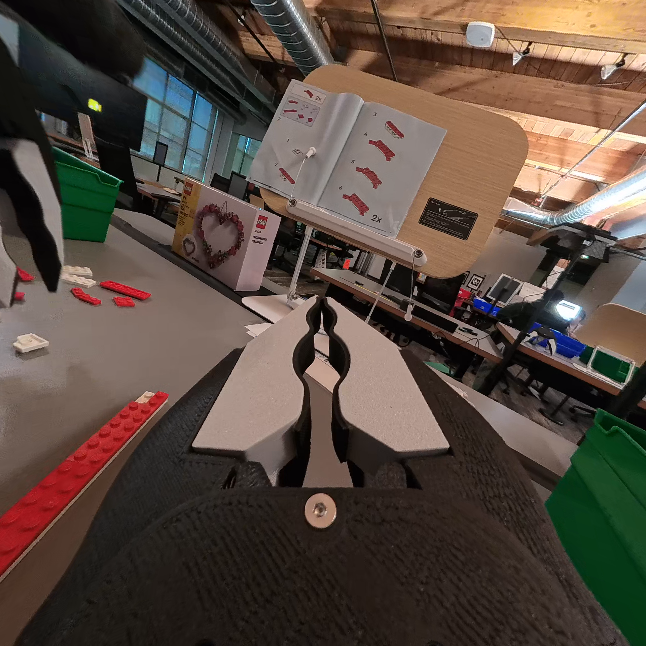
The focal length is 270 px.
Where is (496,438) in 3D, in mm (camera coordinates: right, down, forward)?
(43, 29, 67)

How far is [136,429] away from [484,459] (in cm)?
18.4

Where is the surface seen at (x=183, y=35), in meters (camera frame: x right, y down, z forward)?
(-2.303, -4.758, 4.486)

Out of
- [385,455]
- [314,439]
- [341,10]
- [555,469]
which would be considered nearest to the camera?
[385,455]

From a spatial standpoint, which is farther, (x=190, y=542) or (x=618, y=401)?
(x=618, y=401)

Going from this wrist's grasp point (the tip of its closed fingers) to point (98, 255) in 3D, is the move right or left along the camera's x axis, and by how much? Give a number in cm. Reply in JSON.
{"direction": "left", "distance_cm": 32.2}

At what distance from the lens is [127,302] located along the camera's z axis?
0.295 meters

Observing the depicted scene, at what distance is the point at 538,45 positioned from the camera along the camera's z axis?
286.5 cm

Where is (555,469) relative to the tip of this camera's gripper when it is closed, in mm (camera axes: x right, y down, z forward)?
(279, 188, 171)

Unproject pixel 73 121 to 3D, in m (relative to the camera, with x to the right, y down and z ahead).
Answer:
(-4.048, -3.271, 4.403)

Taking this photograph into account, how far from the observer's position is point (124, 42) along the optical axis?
146 mm

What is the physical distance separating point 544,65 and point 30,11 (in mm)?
4837

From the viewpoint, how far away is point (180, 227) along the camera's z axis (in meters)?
0.518

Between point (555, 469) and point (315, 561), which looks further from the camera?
point (555, 469)

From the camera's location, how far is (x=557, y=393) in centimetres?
394.0

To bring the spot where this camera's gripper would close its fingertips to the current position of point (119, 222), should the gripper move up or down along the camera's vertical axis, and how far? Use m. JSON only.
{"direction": "up", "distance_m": 0.199}

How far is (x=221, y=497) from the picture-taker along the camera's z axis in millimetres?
52

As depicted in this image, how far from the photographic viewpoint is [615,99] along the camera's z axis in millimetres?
3010

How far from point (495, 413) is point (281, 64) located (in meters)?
6.424

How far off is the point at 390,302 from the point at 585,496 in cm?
149.1

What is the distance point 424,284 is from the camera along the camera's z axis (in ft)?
11.185

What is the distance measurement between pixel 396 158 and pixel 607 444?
38.5cm

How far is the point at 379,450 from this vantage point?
66 millimetres

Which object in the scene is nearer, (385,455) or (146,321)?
(385,455)

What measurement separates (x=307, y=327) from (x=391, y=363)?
0.120ft

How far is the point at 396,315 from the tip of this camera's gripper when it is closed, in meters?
1.602

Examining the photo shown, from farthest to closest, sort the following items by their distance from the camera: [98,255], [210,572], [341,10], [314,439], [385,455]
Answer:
[341,10]
[98,255]
[314,439]
[385,455]
[210,572]
